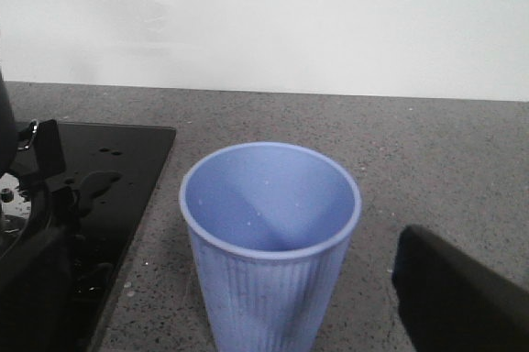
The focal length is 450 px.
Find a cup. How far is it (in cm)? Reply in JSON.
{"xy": [270, 208], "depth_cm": 25.3}
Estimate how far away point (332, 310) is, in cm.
27.5
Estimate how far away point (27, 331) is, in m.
0.082
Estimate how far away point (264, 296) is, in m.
0.187
